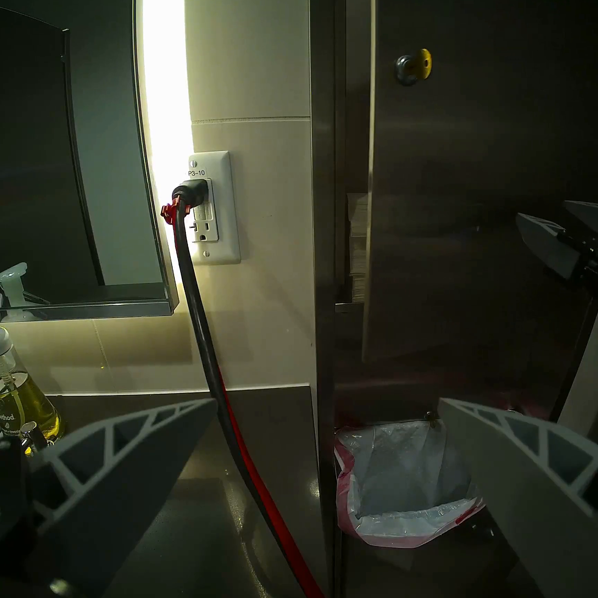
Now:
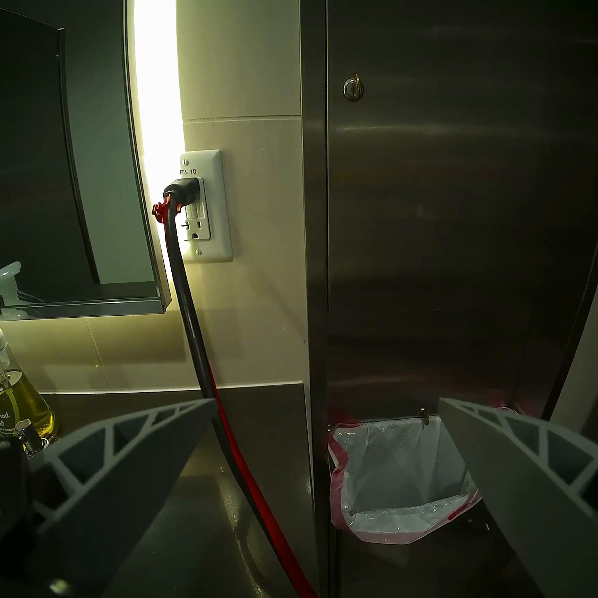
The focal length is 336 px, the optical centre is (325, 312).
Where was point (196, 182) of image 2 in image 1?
[204, 184]
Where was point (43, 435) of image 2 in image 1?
[49, 437]
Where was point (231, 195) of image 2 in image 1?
[239, 197]
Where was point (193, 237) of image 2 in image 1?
[201, 238]
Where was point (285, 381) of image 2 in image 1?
[292, 383]
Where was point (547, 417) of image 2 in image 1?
[552, 420]
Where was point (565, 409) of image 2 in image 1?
[572, 414]
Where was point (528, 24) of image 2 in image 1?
[536, 25]
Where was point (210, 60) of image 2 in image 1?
[218, 61]
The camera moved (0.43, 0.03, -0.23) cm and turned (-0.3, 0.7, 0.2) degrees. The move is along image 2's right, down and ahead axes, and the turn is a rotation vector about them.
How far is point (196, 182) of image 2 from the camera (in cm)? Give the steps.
Match in image 1: (204, 184)
Lens distortion: small
Without the rotation = (204, 184) rotated by (0.3, -0.7, -0.2) degrees = (199, 182)
Parallax in x = 199 - 196 = 3 px, too small to triangulate
Estimated depth ~ 33.4 cm
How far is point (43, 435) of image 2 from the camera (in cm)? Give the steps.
Match in image 1: (49, 437)
Lens distortion: too large to triangulate
Estimated depth ~ 35.6 cm
